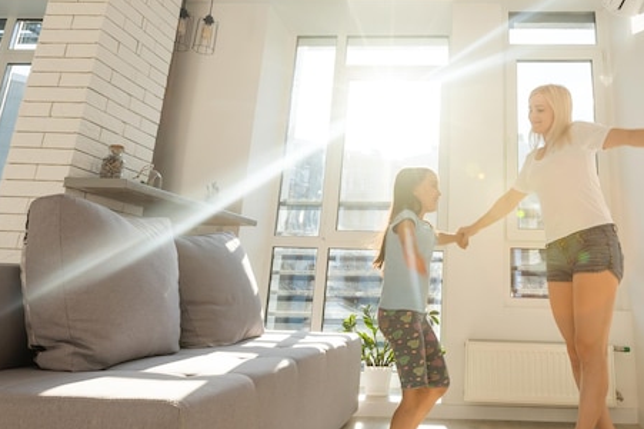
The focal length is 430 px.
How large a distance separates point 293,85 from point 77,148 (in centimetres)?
203

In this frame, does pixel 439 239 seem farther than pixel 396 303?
Yes

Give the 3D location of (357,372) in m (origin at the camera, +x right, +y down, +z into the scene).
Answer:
(0.21, 0.92, 2.44)

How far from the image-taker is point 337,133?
368 centimetres

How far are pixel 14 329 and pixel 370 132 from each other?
2.93 meters

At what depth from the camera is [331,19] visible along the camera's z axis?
151 inches

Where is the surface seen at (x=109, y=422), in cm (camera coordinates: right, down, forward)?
(-39, 38, 79)

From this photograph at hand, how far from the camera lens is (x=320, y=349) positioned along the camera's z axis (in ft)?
5.87

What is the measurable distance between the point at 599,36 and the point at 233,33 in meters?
2.91

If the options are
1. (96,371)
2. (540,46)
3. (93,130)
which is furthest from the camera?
(540,46)

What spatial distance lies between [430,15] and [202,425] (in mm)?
3655

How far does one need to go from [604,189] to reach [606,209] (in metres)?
1.59

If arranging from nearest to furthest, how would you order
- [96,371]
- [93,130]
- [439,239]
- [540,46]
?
1. [96,371]
2. [439,239]
3. [93,130]
4. [540,46]

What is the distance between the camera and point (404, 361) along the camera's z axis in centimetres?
154

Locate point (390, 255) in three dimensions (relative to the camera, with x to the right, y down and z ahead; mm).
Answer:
(267, 158, 1629)

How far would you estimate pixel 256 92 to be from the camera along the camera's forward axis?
3465 millimetres

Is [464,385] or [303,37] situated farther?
[303,37]

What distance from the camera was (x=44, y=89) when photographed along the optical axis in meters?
2.52

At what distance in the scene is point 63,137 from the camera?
2435 millimetres

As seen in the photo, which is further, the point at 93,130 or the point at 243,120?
the point at 243,120

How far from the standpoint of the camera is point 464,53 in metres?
3.30

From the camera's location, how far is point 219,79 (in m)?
3.57

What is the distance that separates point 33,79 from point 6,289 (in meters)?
1.78
